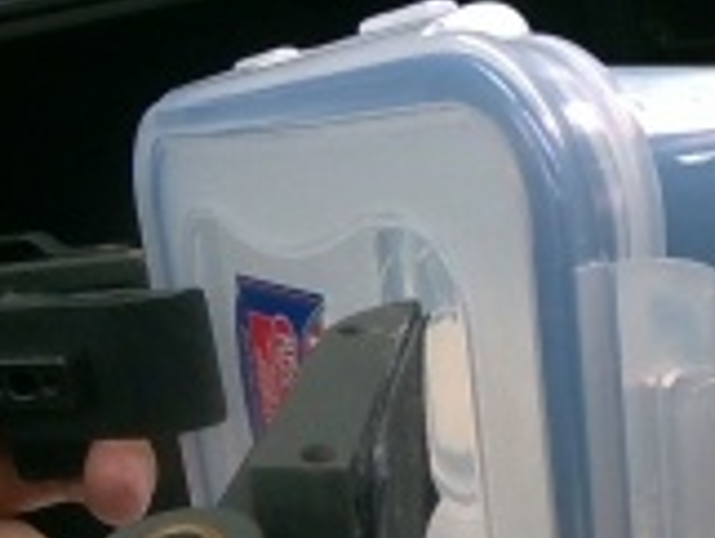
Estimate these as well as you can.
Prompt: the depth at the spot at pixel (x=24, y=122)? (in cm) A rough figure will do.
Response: Approx. 116cm

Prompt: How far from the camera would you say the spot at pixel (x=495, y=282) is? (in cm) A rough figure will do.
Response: Approx. 9cm

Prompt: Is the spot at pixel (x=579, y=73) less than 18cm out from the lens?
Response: Yes

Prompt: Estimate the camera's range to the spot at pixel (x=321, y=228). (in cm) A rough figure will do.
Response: Approx. 14cm

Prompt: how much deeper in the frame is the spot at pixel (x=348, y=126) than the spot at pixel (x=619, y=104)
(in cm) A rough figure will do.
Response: Approx. 3cm

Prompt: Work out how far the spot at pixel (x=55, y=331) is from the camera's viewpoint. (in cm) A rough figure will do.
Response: Approx. 16cm

